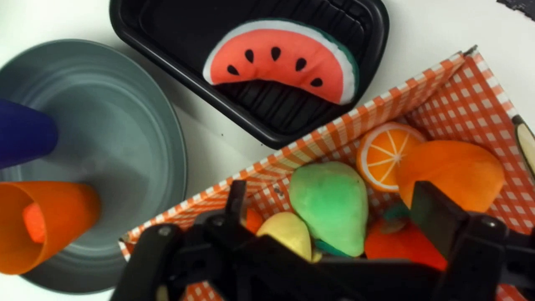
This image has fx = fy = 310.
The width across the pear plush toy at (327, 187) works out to 56 mm.
